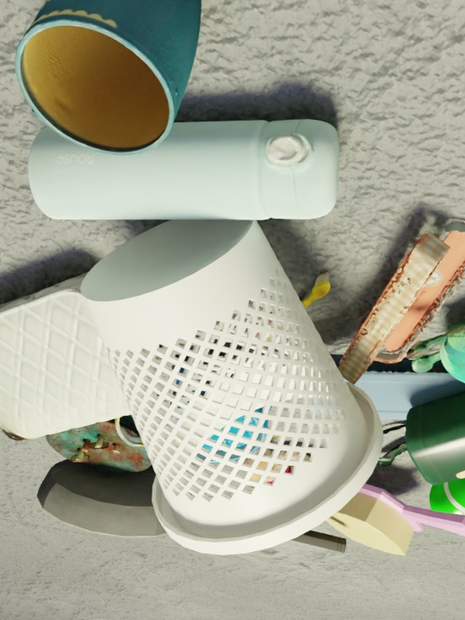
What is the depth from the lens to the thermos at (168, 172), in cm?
53.3
